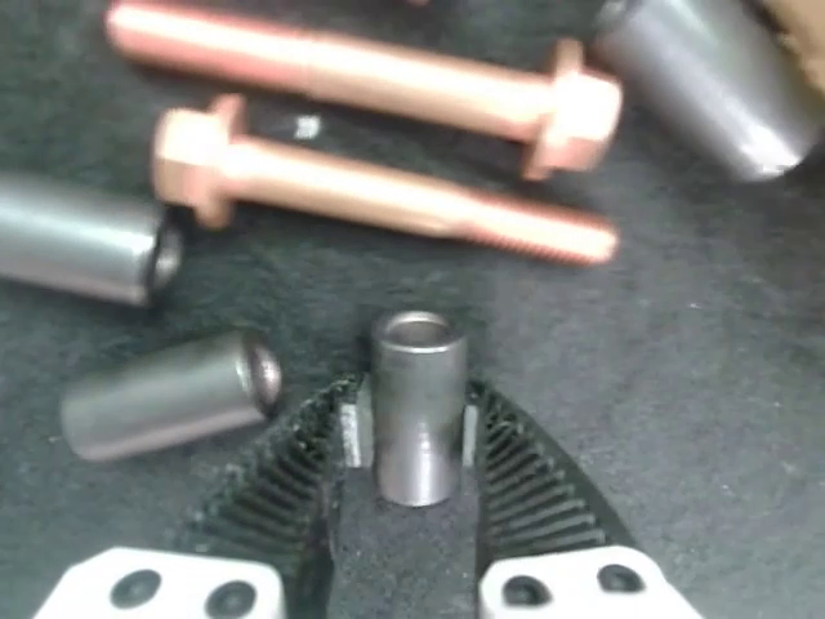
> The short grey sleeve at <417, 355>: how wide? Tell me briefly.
The short grey sleeve at <417, 355> has a width of 1.9 cm.
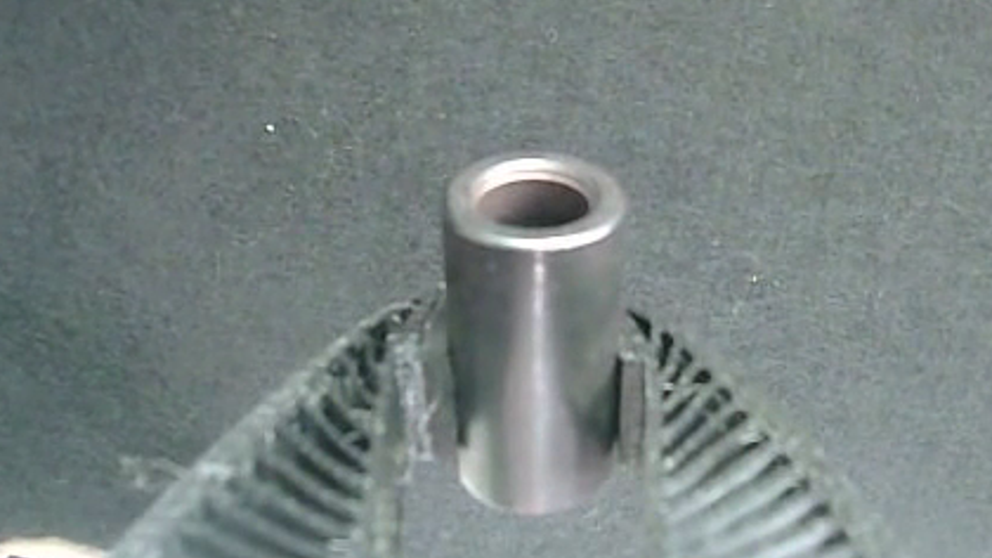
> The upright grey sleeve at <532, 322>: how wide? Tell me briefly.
The upright grey sleeve at <532, 322> has a width of 1.9 cm.
